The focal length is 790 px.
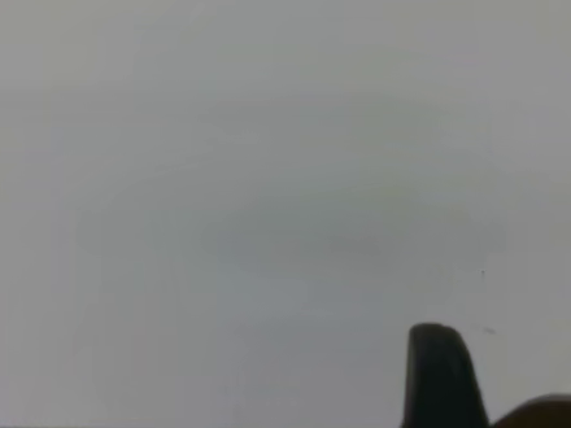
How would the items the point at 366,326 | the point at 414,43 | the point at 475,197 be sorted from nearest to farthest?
1. the point at 366,326
2. the point at 475,197
3. the point at 414,43

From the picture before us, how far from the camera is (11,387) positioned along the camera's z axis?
46.8 cm

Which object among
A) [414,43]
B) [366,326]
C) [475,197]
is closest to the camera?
[366,326]

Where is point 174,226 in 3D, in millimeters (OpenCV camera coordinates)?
(-70, 8, 505)

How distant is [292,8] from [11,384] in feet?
1.028

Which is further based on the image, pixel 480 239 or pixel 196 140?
pixel 196 140

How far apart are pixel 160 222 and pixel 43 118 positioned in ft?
0.377

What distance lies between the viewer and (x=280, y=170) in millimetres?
518

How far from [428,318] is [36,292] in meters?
0.237

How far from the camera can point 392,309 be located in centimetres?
47.5

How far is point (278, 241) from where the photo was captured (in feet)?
1.630

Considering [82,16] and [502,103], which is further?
[82,16]

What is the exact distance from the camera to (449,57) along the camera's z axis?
54.7 centimetres

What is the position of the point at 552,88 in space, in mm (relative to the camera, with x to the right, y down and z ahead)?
(180, -85, 533)

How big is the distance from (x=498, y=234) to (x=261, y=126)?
0.558 ft

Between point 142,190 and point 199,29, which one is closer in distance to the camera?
point 142,190

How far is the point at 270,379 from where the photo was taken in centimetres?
46.2

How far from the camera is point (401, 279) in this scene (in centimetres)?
48.2

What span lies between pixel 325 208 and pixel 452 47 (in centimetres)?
15.2

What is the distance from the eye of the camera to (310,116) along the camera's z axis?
533 millimetres

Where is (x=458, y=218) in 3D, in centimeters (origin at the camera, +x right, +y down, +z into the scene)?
(10.9, 0.3, 49.7)

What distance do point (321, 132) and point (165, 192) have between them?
0.110 metres

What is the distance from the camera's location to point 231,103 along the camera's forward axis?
541mm
